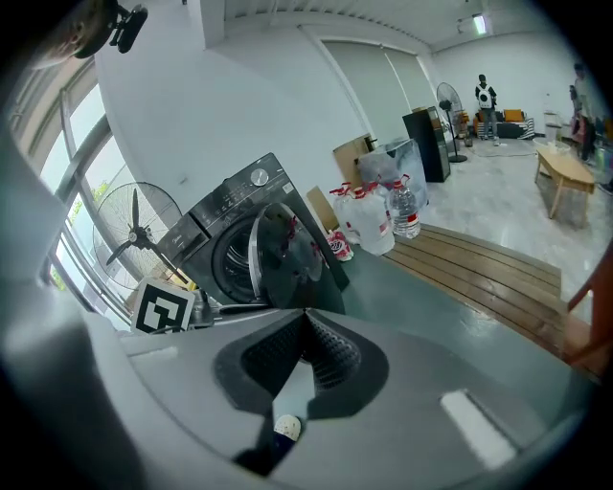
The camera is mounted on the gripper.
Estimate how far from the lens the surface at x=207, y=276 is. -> The surface at x=207, y=276 appears at a camera distance of 53.4 centimetres.
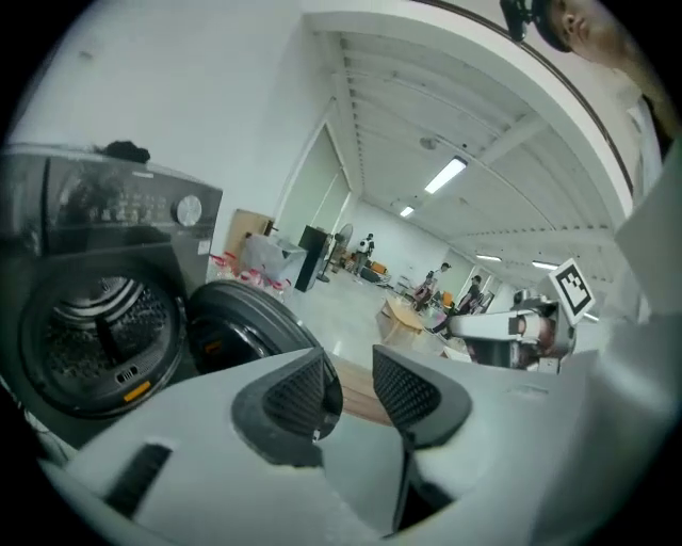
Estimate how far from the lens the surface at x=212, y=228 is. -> The surface at x=212, y=228 appears at a camera distance of 35.8 centimetres.
